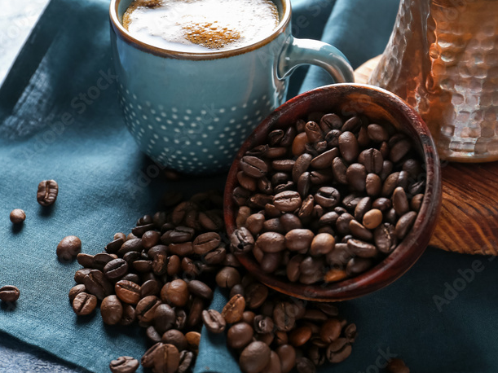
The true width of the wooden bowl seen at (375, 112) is 95 millimetres.
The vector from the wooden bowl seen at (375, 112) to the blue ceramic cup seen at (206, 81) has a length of 79 millimetres.
